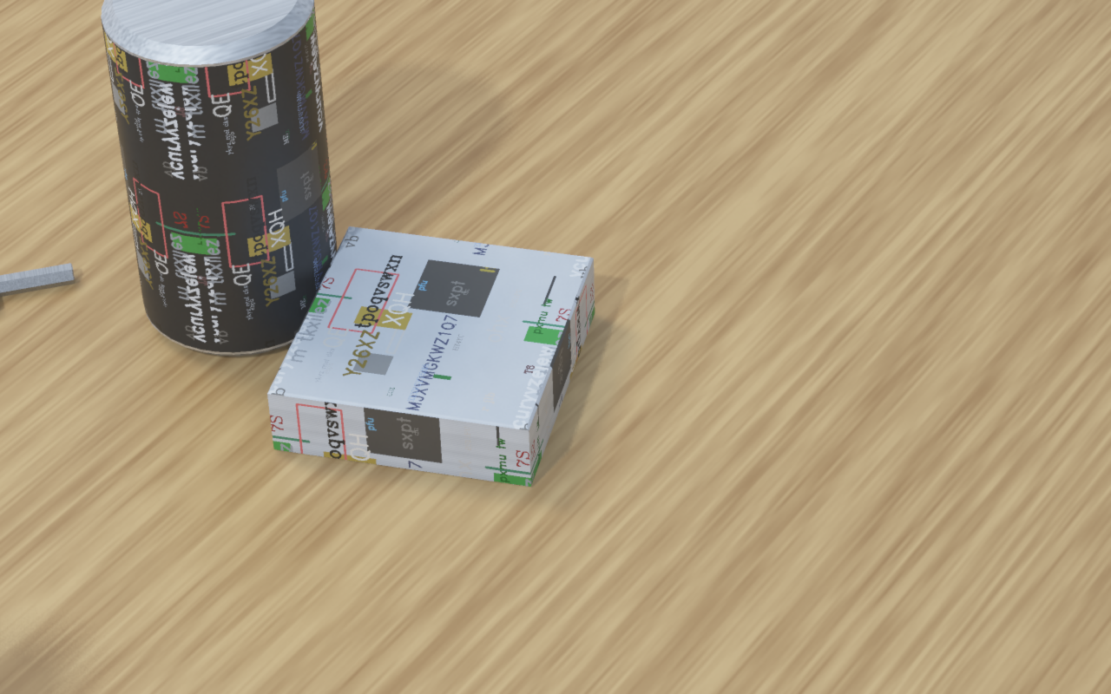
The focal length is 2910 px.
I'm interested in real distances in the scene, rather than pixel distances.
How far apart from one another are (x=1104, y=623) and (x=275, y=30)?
305 millimetres

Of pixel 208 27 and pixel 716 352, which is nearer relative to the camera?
pixel 208 27

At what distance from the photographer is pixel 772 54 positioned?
1086mm

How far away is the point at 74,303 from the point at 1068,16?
1.284 feet

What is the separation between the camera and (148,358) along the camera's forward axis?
3.143 feet

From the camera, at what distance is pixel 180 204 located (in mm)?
915

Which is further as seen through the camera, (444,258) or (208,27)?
(444,258)

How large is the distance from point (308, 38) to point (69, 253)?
0.494 feet

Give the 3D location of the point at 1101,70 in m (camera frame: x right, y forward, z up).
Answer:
(0.201, 1.072, 0.102)

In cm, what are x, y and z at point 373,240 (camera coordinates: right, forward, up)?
(-6.0, 96.3, 3.5)

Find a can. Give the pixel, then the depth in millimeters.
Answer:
(223, 165), 904 millimeters

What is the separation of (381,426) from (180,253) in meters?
0.089

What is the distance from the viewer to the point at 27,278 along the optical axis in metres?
0.983

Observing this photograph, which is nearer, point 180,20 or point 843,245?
point 180,20

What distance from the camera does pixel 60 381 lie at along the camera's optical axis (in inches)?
37.41

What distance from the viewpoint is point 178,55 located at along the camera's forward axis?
88.0 cm

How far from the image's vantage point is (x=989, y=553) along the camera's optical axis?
34.52 inches

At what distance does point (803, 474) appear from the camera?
2.972 ft
